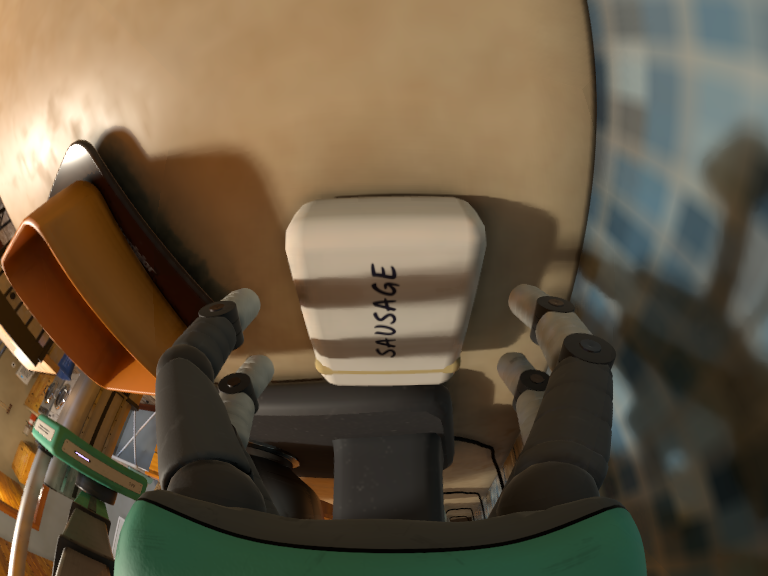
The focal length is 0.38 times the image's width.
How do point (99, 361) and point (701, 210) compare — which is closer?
point (701, 210)

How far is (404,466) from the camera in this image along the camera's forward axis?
226 mm

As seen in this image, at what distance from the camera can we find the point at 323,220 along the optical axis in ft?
0.382

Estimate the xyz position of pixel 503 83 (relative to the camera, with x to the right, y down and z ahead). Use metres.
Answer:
(0.054, -0.092, 0.103)

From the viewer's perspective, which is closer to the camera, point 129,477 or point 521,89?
point 521,89

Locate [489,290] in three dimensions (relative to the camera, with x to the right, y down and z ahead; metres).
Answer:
(0.068, 0.002, 0.182)

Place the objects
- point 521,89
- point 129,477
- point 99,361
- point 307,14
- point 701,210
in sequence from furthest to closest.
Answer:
point 129,477
point 99,361
point 521,89
point 307,14
point 701,210

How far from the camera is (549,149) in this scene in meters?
0.121

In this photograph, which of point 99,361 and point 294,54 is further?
point 99,361

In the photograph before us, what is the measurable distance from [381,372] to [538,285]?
0.118 m

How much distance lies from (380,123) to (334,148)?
0.024 m

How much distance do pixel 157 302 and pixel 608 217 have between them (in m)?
0.274

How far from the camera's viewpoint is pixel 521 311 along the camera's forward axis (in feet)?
0.375

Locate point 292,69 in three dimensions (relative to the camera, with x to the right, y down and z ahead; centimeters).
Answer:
(-4.0, -9.6, 10.0)

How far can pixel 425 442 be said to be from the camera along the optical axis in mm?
239

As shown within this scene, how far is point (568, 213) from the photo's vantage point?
14.4 centimetres

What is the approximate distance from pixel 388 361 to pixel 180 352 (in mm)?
114

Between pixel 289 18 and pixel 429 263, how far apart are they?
12.6 cm

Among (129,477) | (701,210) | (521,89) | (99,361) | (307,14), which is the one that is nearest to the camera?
(701,210)

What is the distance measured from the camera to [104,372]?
0.175 meters

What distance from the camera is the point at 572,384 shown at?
56mm

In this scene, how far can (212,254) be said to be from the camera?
0.163 m

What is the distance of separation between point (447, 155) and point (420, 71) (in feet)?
0.138
